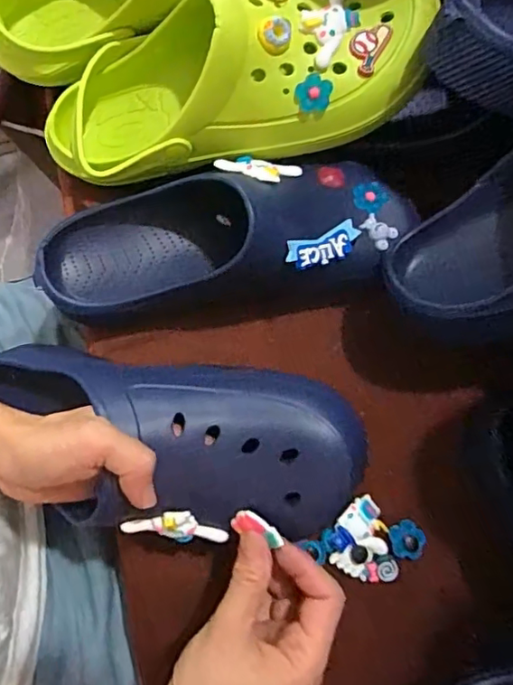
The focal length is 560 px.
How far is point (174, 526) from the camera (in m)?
0.33
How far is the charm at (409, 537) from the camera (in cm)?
39.2
